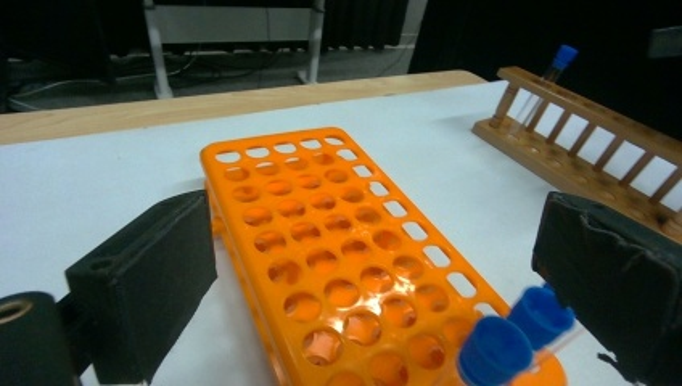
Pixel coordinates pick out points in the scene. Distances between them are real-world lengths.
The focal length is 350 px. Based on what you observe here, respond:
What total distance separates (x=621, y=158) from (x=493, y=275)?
33.3 cm

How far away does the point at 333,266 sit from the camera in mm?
199

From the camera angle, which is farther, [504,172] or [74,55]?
[74,55]

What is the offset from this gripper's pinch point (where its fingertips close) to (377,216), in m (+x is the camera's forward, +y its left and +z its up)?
(0.121, -0.014, -0.008)

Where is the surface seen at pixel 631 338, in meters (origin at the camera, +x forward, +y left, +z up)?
(0.063, -0.053, -0.027)

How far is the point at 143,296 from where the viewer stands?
0.202 feet

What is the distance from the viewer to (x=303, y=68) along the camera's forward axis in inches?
83.15

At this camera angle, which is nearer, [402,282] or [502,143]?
[402,282]

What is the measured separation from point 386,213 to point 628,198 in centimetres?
29.6

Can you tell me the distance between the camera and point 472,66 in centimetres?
133.8

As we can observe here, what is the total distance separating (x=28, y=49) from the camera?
4.793 feet

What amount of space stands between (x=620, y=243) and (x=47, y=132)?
460 millimetres

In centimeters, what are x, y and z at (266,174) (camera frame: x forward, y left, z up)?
(26.1, 5.6, 1.4)

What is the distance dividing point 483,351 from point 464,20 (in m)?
1.47

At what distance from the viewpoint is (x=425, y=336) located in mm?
173

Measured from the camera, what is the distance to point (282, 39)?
5.709ft

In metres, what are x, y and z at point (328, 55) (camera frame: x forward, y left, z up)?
(2.358, 0.083, 0.934)

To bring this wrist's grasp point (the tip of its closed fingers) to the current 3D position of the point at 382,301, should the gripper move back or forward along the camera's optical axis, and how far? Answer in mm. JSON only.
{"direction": "forward", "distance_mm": 69}

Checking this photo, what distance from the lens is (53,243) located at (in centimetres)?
23.4

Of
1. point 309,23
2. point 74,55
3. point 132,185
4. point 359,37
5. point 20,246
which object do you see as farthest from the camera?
point 359,37

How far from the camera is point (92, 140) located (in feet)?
1.06

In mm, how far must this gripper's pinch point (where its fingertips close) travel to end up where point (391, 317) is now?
88

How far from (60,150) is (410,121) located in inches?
14.67

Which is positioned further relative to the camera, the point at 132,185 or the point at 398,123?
the point at 398,123

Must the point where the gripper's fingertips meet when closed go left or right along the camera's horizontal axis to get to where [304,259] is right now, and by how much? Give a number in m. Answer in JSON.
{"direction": "left", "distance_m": 0.030}

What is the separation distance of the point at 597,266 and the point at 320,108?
1.301 ft

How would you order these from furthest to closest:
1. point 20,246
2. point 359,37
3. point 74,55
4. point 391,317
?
1. point 359,37
2. point 74,55
3. point 20,246
4. point 391,317
